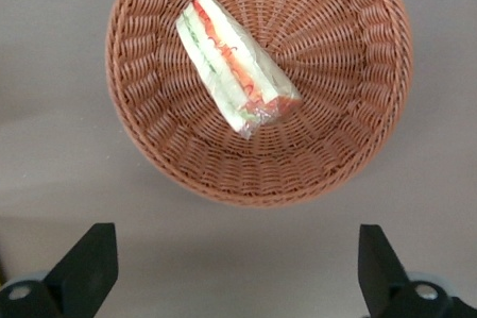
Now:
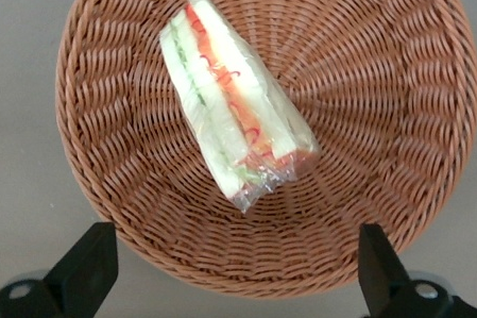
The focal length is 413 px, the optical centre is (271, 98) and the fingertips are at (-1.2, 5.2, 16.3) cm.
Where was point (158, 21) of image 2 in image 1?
[173, 12]
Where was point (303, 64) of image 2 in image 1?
[283, 35]
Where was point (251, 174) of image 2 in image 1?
[250, 115]
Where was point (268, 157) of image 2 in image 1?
[260, 103]
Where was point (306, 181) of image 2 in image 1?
[294, 121]
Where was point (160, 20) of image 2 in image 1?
[175, 11]
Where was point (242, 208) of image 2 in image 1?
[246, 137]
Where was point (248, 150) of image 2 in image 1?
[247, 99]
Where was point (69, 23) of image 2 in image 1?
[111, 22]
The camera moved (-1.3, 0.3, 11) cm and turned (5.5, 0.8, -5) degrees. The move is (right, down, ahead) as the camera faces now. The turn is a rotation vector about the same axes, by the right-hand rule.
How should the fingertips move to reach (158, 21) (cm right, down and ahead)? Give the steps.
Same point in image 1: (173, 12)
Lens distortion: small
Without the rotation = (173, 12) rotated by (-5.5, -0.8, 5) degrees = (175, 44)
Shift in y = 44 − 21 = 23 px
Pixels from centre = 44 − 98 = -54 px
Depth = (focal length × move down − pixels from centre × move ahead) ÷ shift = (413 × 0.3 − (-54) × 11) ÷ 23 = (123.9 − (-594)) ÷ 23 = 717.9 ÷ 23 = 31.2 cm
Right of the camera = (x − centre x) × depth ÷ focal length = (158 − 271) × 31.2 ÷ 413 = -8.5 cm
Down from the camera = (y − centre y) × depth ÷ focal length = (21 − 98) × 31.2 ÷ 413 = -5.8 cm
From the fingertips = (right, down, depth) − fingertips = (-8.5, -5.8, 31.2) − (-1.2, 5.2, 16.3) = (-7.3, -11.0, 14.9) cm
Is that point where the fingertips would close? no
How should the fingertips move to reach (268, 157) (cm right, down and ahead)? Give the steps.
Same point in image 1: (260, 103)
Lens distortion: small
Without the rotation = (260, 103) rotated by (-5.5, -0.8, 5) degrees = (252, 142)
Shift in x = 252 − 268 = -16 px
Pixels from centre = 252 − 271 = -19 px
Depth = (focal length × move right − pixels from centre × move ahead) ÷ shift = (413 × (-1.3) − (-19) × 11) ÷ (-16) = (-536.9 − (-209)) ÷ (-16) = -327.9 ÷ (-16) = 20.5 cm
Right of the camera = (x − centre x) × depth ÷ focal length = (268 − 271) × 20.5 ÷ 413 = -0.1 cm
Down from the camera = (y − centre y) × depth ÷ focal length = (157 − 98) × 20.5 ÷ 413 = 2.9 cm
From the fingertips = (right, down, depth) − fingertips = (-0.1, 2.9, 20.5) − (-1.2, 5.2, 16.3) = (1.1, -2.3, 4.2) cm
Is that point where the fingertips would close? no
